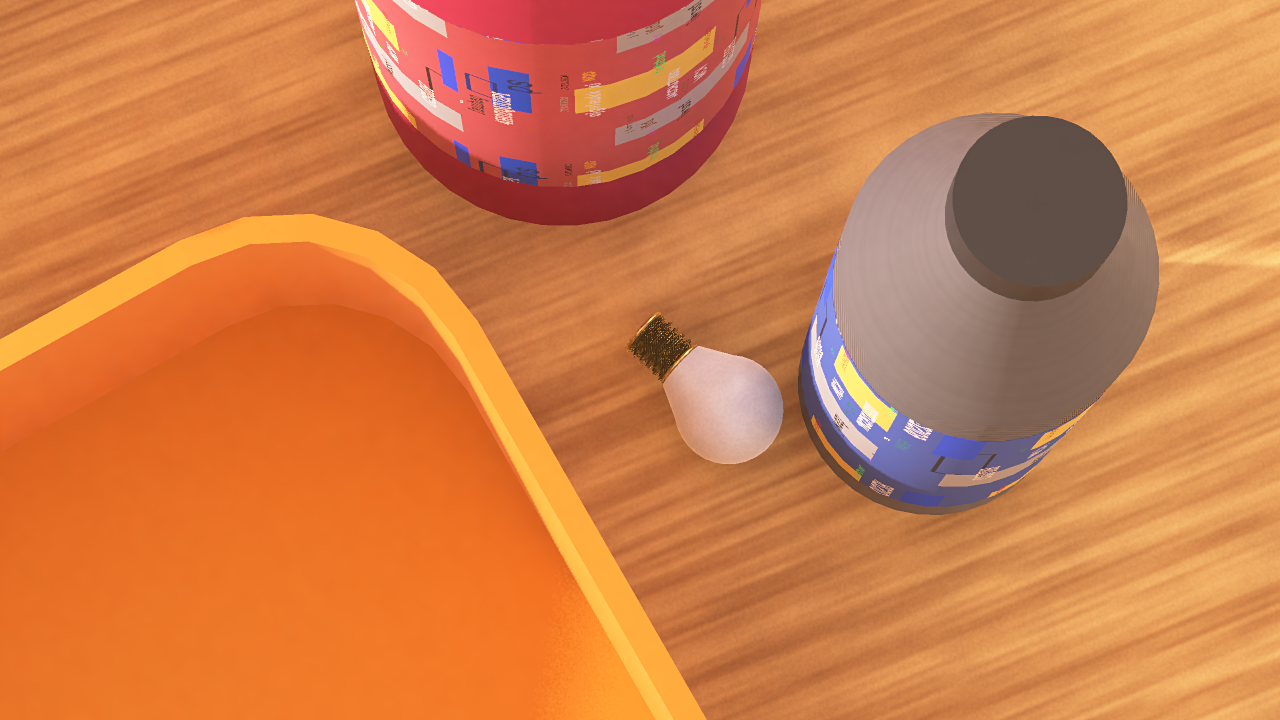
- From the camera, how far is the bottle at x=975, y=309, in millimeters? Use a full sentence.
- The bottle at x=975, y=309 has a depth from the camera of 580 mm.
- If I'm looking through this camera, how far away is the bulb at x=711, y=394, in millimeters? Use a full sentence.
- Looking through the camera, the bulb at x=711, y=394 is about 717 mm away.
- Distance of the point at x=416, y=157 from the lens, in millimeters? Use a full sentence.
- Looking through the camera, the point at x=416, y=157 is about 747 mm away.
